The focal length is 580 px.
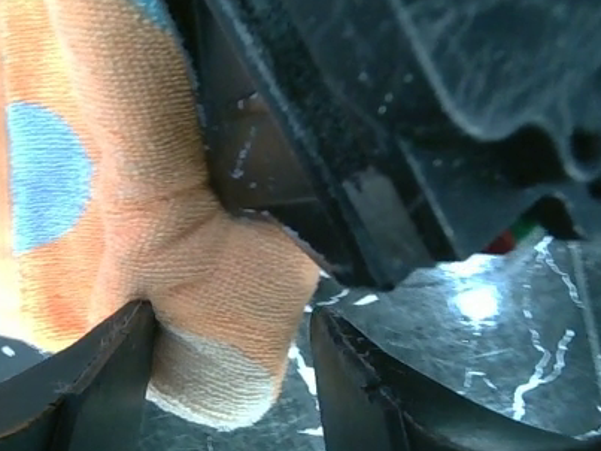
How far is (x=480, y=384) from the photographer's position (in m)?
0.182

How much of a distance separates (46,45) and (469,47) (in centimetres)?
13.3

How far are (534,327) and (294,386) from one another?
7.4 cm

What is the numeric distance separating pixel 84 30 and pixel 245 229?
0.053 meters

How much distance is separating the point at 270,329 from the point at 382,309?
0.181 ft

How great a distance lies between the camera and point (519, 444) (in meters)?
0.069

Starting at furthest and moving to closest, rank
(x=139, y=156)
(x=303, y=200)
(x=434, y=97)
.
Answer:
1. (x=139, y=156)
2. (x=303, y=200)
3. (x=434, y=97)

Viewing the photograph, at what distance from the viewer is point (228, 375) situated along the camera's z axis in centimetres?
13.3

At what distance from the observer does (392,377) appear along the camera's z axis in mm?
98

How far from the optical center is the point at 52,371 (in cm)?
9.3

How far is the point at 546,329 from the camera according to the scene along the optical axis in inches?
6.95

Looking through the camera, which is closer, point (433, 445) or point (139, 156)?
point (433, 445)

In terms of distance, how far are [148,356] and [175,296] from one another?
19mm

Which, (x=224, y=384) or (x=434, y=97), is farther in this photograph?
(x=224, y=384)

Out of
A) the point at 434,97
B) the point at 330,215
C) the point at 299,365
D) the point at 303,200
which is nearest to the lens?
the point at 434,97

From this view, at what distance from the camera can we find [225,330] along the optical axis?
130mm

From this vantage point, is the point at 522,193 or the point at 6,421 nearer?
the point at 522,193

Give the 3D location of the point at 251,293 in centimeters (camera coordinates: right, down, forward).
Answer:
(-1.1, 1.5, 13.0)

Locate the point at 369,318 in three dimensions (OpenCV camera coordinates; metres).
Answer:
(0.020, 0.028, 0.178)

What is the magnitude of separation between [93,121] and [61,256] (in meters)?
0.054

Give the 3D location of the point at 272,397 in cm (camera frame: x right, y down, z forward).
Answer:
(-0.7, 4.2, 13.9)

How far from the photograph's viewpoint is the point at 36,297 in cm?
15.8

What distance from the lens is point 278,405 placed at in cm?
18.7
